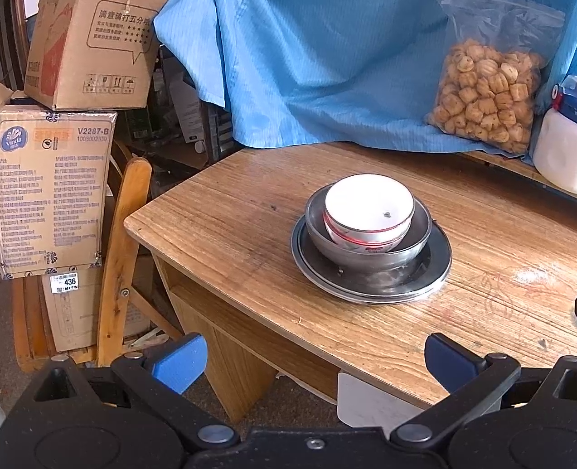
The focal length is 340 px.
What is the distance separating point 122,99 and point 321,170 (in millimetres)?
340

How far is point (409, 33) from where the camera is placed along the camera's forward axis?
47.5 cm

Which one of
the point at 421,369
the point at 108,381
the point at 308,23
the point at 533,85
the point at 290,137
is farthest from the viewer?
the point at 290,137

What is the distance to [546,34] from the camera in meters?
0.32

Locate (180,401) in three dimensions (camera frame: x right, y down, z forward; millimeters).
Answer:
(-25, 37, 67)

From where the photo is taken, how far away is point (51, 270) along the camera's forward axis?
495 mm

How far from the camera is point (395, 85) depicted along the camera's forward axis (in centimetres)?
53.7

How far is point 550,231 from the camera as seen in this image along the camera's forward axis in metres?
0.39

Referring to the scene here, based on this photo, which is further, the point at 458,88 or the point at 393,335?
the point at 458,88

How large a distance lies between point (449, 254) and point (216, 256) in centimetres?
24.8

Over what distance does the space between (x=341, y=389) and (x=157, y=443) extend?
11.66 inches

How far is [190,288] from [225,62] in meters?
0.36

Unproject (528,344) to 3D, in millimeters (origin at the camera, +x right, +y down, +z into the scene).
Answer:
(229, 104, 253)

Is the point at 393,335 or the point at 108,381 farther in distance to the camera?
the point at 393,335

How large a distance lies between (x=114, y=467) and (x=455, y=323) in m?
0.31

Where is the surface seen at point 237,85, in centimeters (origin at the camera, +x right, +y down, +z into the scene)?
(-8.5, -23.9, 50.5)

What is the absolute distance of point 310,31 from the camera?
1.668 feet

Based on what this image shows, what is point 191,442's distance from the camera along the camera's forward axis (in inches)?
2.17

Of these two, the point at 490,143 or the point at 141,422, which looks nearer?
the point at 141,422

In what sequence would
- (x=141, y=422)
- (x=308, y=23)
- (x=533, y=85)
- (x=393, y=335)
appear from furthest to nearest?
(x=308, y=23)
(x=533, y=85)
(x=393, y=335)
(x=141, y=422)

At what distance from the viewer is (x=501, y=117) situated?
0.40 meters

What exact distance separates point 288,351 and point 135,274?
408 millimetres

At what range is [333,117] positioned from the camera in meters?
0.56
